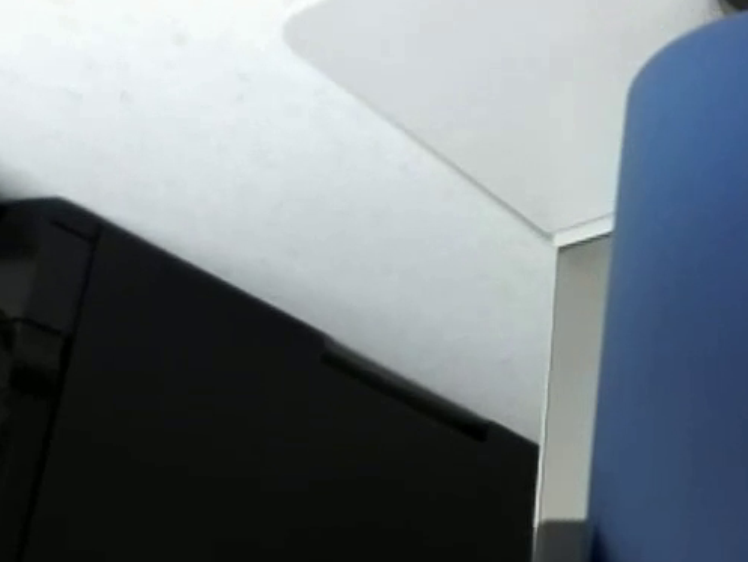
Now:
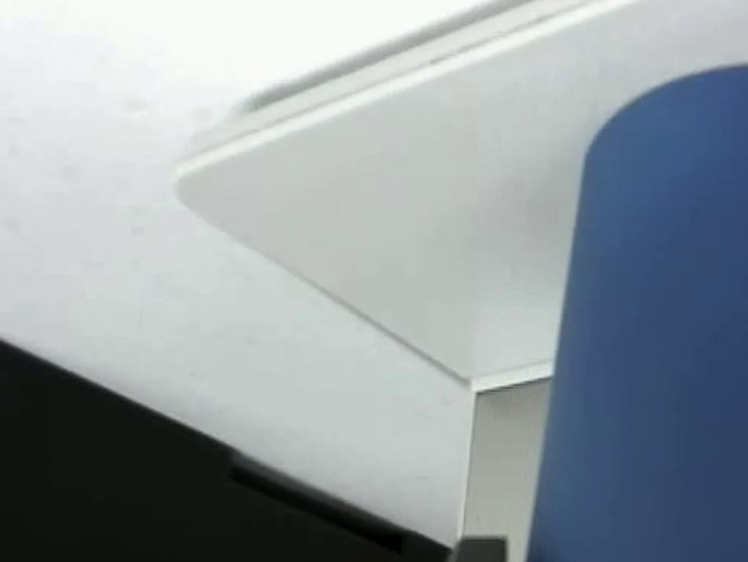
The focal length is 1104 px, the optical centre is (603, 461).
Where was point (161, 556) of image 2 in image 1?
[264, 432]
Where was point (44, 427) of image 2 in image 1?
[155, 306]
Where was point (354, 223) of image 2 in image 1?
[446, 62]
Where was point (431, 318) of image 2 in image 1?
[516, 165]
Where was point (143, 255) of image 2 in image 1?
[245, 125]
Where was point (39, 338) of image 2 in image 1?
[148, 220]
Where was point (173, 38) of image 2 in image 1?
out of view
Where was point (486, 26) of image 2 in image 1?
out of view
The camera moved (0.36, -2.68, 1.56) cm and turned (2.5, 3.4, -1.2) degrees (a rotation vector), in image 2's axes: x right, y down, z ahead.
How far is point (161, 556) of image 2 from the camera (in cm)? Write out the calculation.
In image 1: (264, 432)
Lens distortion: small
With the camera's turn undone = (264, 432) rotated by (-2.5, -3.4, 1.2) degrees = (191, 472)
Disparity in y = 472 - 556 = -84 px
Pixels from centre = 472 - 461 = 11 px
Depth = (focal length * move down - pixels from centre * move ahead) / disparity = (1104 * (-2.68) - 11 * 1.56) / (-84) = (-2958.72 - 17.16) / (-84) = -2975.88 / (-84) = 35.4 cm
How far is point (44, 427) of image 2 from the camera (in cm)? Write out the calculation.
In image 1: (155, 306)
Lens distortion: small
With the camera's turn undone = (155, 306) rotated by (-2.5, -3.4, 1.2) degrees = (82, 341)
Disparity in y = 341 - 427 = -86 px
Pixels from centre = 341 - 461 = -120 px
Depth = (focal length * move down - pixels from centre * move ahead) / disparity = (1104 * (-2.68) - (-120) * 1.56) / (-86) = (-2958.72 - (-187.2)) / (-86) = -2771.52 / (-86) = 32.2 cm
